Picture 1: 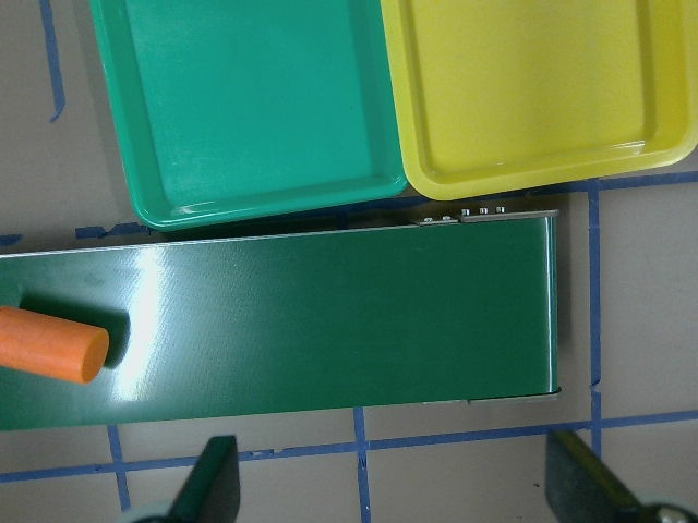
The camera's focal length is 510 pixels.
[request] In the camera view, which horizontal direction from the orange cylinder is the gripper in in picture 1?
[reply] Right
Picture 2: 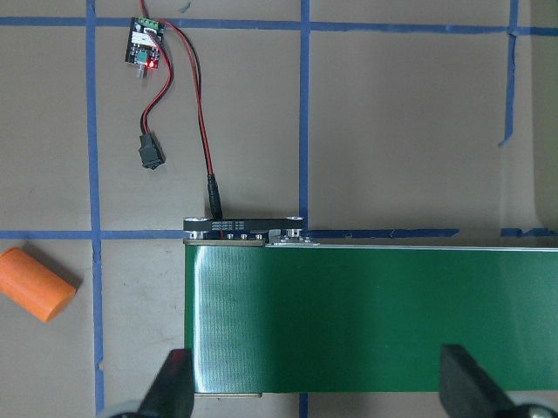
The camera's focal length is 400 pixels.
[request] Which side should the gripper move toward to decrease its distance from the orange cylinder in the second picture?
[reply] Left
